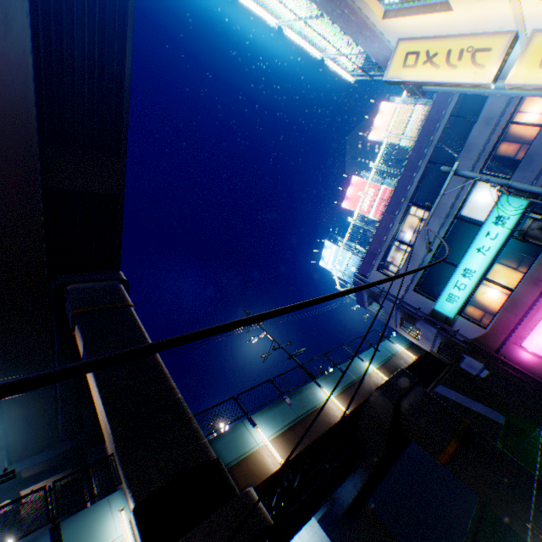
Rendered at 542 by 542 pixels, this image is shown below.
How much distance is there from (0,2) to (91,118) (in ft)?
16.6

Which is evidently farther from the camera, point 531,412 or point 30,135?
point 531,412

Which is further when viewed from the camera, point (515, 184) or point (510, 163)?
point (510, 163)

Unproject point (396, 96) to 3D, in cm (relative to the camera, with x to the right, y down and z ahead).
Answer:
(983, -1361, 2119)

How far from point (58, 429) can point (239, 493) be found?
22664 mm

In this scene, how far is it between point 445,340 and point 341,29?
18.1m

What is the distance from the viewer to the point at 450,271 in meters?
18.0

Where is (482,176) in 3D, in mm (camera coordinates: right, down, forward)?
(6487, -2899, 8320)

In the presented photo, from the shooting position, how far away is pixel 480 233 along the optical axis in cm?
1605

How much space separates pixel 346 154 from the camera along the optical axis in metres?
75.4

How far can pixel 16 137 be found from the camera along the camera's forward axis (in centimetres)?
1247

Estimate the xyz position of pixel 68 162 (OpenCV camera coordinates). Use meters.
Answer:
(-11.29, -6.05, 15.08)

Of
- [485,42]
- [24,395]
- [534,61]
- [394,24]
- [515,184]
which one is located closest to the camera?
[534,61]

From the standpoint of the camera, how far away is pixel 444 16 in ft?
18.2

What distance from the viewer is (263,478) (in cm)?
1093

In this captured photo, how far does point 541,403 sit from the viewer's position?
1509 cm

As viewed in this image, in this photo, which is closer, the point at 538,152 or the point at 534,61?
the point at 534,61

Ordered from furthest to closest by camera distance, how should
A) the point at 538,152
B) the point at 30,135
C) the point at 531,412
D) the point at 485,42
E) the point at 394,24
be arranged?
the point at 531,412 → the point at 538,152 → the point at 30,135 → the point at 394,24 → the point at 485,42

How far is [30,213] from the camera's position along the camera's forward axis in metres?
14.1

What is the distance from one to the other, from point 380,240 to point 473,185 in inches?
253

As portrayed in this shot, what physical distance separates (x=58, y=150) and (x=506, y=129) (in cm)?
2486

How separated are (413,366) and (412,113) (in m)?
19.5

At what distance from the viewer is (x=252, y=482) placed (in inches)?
422
